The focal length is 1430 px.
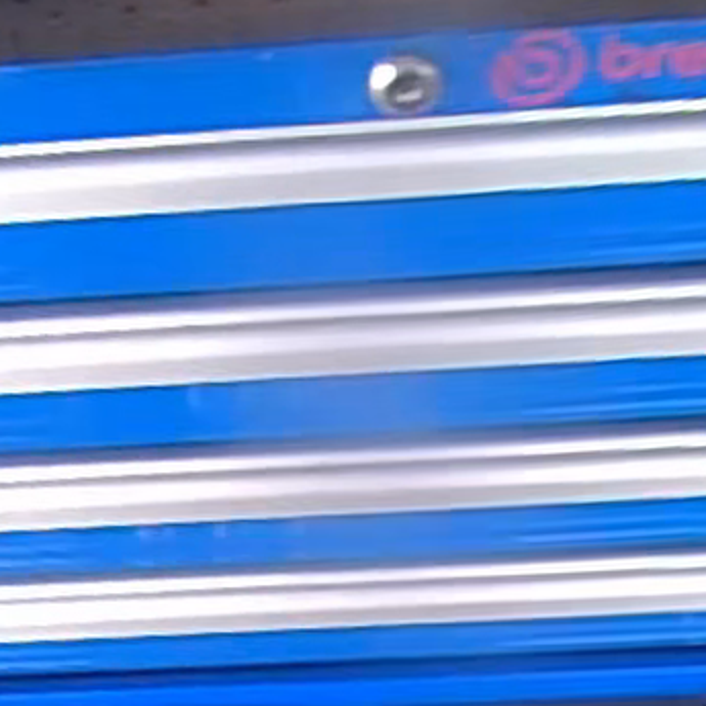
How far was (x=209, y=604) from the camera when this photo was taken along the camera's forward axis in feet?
2.617

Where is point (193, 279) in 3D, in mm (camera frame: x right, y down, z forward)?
(-77, -35, 687)

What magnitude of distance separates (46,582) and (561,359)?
0.958 ft

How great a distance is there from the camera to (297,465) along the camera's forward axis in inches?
29.72

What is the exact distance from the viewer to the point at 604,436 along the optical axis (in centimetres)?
73.7

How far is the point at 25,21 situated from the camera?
432 mm

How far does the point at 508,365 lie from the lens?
0.726 meters

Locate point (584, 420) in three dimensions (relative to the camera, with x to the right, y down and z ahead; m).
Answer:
(0.114, 0.035, 0.737)

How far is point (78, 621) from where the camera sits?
764 millimetres

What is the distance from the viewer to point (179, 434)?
0.728 metres

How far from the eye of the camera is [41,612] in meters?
0.752

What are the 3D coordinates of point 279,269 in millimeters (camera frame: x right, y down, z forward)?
(-36, -40, 698)

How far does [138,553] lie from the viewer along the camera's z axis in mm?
781
